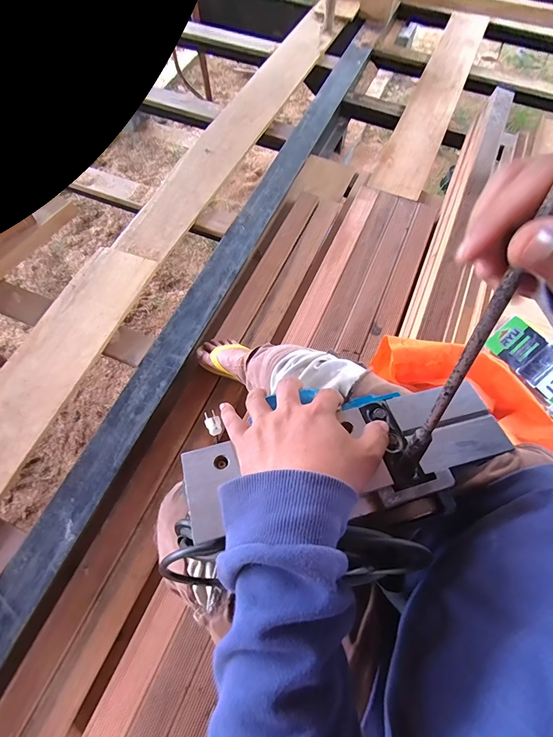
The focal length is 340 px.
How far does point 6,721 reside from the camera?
60.3 centimetres

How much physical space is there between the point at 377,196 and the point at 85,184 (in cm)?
99.7

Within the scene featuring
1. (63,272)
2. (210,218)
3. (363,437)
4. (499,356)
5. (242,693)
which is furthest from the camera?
(63,272)

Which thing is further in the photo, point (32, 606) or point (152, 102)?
point (152, 102)

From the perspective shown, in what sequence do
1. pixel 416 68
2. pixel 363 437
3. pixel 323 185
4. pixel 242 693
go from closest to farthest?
pixel 242 693, pixel 363 437, pixel 323 185, pixel 416 68

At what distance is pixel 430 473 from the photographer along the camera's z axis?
289 mm

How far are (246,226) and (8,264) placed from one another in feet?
2.337

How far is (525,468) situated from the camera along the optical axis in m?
0.363

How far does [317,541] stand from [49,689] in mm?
805

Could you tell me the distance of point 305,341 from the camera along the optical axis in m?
0.950

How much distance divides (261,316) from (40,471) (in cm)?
138.5

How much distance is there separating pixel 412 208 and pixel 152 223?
87.4 centimetres

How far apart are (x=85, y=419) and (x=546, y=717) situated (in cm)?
191.0

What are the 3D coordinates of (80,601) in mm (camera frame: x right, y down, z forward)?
(-401, 477, 688)

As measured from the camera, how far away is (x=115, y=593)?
2.318 feet

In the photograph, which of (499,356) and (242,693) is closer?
(242,693)

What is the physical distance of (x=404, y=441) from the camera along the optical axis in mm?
308

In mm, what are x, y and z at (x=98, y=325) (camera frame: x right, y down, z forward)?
(-453, -107, 872)

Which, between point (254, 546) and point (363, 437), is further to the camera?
point (363, 437)

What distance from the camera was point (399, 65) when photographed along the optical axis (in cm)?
189.4

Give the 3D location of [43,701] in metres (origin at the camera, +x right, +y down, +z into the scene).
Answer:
(-0.435, 0.624, 0.623)

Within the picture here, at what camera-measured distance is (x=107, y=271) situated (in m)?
0.960

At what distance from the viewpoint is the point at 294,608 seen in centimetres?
18.3
